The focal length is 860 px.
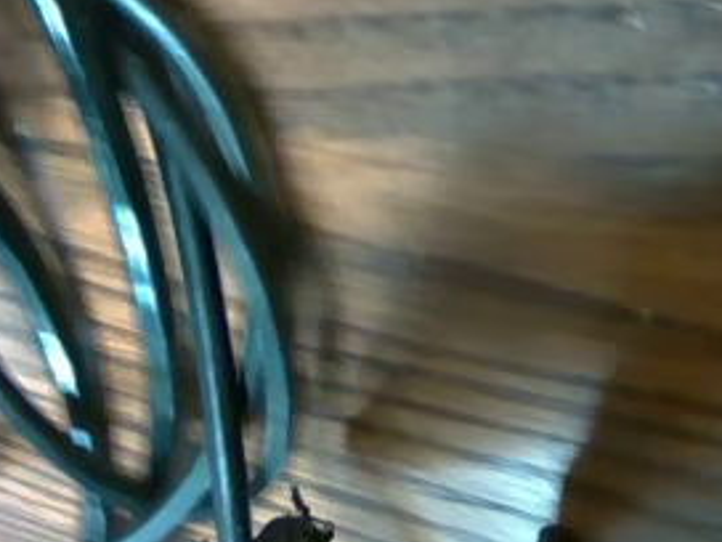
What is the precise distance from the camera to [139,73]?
96 mm

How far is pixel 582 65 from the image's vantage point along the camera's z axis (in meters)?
0.08

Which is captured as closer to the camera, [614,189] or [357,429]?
[614,189]

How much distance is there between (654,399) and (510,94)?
0.03m

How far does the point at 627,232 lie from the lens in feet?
0.26

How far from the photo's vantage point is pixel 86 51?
0.310ft

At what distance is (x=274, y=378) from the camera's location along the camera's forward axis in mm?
105

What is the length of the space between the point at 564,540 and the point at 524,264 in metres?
0.03

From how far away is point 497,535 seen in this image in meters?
0.10

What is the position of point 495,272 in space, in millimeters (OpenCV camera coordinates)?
(14, 0, 89)

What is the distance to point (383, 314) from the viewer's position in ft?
0.32

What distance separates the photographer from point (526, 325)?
3.52 inches

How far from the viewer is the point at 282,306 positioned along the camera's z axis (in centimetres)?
10.2

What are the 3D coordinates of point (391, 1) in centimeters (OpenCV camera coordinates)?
(0.3, -2.6, 8.2)

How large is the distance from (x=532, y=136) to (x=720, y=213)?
19mm

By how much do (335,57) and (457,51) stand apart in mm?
13

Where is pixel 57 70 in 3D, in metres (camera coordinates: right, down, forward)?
(-0.036, -0.024, 0.106)

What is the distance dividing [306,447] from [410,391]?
0.02 metres

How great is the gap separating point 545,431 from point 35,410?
0.08 meters

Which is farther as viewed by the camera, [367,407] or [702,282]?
[367,407]
